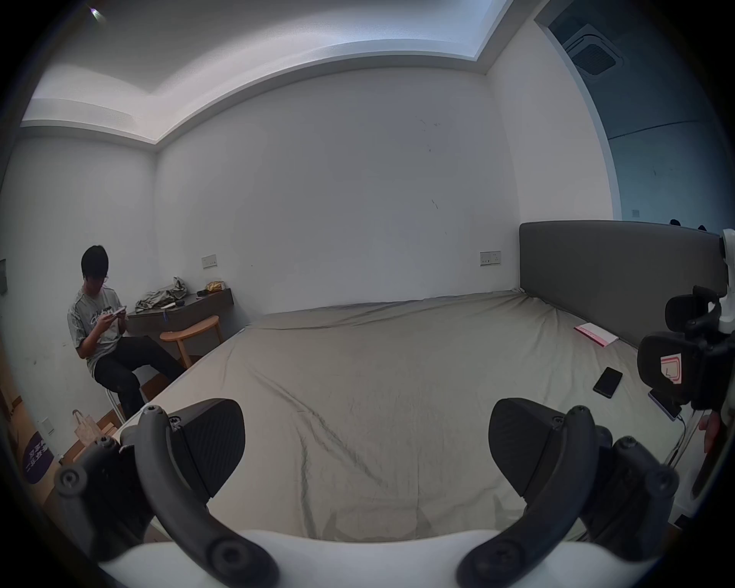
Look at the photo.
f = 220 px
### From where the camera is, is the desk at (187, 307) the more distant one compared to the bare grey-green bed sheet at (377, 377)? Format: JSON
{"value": true}

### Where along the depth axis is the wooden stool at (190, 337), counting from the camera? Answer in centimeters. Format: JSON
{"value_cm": 100.7}

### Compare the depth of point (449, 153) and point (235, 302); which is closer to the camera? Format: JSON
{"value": "point (449, 153)"}

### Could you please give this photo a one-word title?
Bedroom

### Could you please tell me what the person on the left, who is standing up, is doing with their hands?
They're sitting, holding a small device.

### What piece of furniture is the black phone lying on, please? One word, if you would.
Bed

